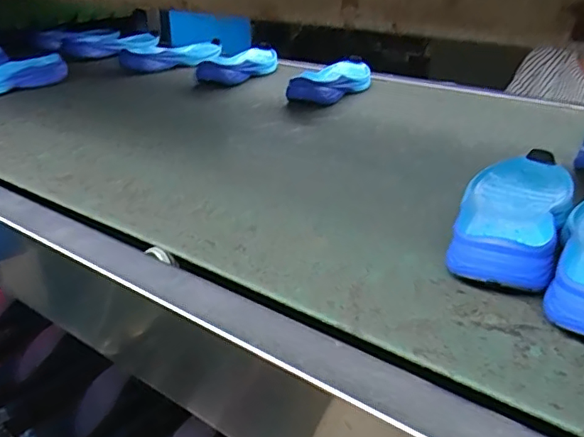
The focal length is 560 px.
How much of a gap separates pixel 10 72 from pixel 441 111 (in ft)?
2.317

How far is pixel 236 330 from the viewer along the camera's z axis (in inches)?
14.62

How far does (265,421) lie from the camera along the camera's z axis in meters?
0.798

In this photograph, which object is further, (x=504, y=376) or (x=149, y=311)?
(x=149, y=311)

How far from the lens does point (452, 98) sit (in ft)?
3.006

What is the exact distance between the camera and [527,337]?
378mm

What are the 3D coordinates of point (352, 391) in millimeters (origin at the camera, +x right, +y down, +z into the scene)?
(35, 101, 323)

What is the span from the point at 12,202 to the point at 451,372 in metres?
0.442

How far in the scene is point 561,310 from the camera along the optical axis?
0.373 m

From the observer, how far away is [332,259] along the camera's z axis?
18.52 inches

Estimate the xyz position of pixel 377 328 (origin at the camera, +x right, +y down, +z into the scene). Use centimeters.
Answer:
(5.9, 7.7, 38.5)

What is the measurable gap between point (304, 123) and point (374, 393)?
0.549 meters

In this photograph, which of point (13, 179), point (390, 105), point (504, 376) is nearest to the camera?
point (504, 376)

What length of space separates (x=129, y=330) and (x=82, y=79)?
0.465 m

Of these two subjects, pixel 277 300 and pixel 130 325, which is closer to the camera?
pixel 277 300

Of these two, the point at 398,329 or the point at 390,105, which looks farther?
the point at 390,105

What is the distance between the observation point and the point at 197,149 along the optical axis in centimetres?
72.1

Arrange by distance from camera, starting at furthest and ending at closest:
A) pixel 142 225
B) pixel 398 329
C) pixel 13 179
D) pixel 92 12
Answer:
1. pixel 92 12
2. pixel 13 179
3. pixel 142 225
4. pixel 398 329

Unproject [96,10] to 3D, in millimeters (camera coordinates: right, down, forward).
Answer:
(-405, -430, 1150)

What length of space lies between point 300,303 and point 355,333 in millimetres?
49

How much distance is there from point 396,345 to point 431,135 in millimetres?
464

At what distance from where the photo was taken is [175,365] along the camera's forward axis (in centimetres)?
82.8

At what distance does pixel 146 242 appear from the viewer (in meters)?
0.496
